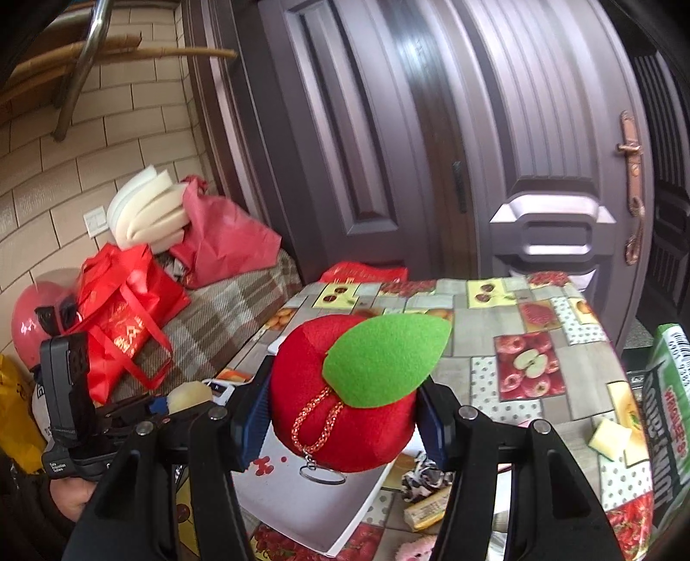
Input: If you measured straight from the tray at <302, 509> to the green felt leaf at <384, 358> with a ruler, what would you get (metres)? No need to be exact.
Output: About 0.33 m.
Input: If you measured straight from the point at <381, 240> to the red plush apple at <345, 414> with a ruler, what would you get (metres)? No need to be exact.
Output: About 0.94 m.
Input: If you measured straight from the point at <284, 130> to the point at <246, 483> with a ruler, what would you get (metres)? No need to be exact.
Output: About 1.06 m.
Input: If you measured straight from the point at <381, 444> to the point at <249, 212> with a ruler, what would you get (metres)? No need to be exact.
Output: About 0.97 m.
